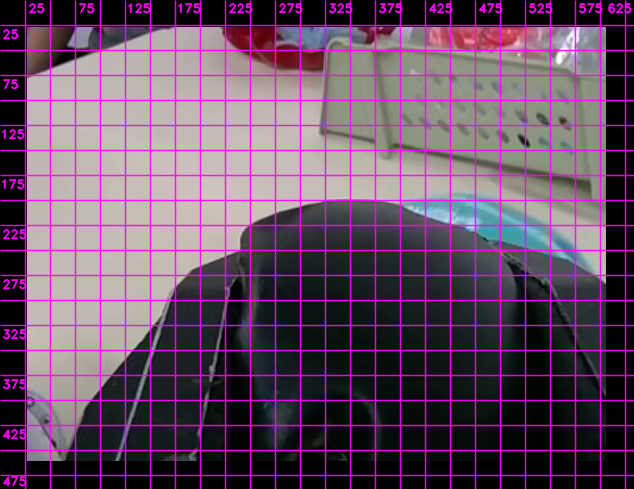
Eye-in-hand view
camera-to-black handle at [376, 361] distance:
6 cm.
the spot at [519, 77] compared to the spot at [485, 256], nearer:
The spot at [485, 256].
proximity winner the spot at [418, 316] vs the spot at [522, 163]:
The spot at [418, 316].
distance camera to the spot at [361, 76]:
57 cm.
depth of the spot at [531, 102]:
52 cm.
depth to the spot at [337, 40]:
57 cm.
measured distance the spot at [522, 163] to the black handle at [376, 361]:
53 cm.
